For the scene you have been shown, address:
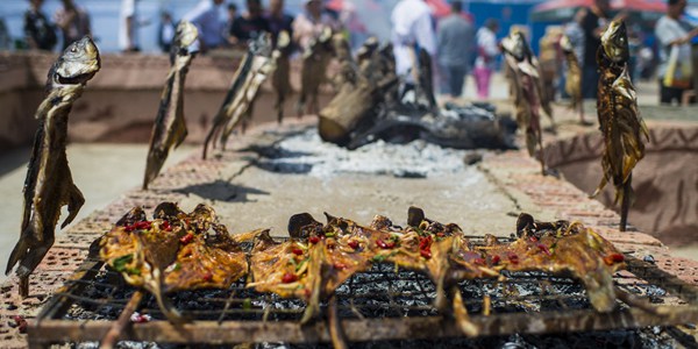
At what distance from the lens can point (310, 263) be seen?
2.73 metres

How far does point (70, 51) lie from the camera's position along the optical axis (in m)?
3.29

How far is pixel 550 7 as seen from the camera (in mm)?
24359

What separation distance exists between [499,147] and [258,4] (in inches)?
207

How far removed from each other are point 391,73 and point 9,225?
205 inches

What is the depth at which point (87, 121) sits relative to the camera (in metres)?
11.7

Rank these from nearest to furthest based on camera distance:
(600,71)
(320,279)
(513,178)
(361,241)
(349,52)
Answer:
(320,279)
(361,241)
(600,71)
(513,178)
(349,52)

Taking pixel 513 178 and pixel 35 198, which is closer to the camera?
pixel 35 198

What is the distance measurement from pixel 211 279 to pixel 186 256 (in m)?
0.24

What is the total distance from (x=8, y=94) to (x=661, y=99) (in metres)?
11.8

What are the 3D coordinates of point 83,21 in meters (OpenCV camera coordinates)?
(-5.03, -2.90, 11.66)

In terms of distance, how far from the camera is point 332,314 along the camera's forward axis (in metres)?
2.40

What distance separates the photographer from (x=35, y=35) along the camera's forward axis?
11.9 meters

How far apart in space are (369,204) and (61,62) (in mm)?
2869

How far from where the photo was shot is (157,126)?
538 cm

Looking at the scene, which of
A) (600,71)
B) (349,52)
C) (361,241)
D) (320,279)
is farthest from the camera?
(349,52)

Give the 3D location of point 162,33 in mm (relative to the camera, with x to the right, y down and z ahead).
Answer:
(-4683, -3545, 15453)

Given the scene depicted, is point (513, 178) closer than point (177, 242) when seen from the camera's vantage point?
No

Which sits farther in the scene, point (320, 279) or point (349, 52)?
point (349, 52)

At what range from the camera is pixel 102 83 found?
454 inches

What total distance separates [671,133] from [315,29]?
21.2 feet

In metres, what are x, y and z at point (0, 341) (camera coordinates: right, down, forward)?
(-1.47, 0.71, 2.60)

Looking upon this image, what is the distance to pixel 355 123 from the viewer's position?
26.3 ft
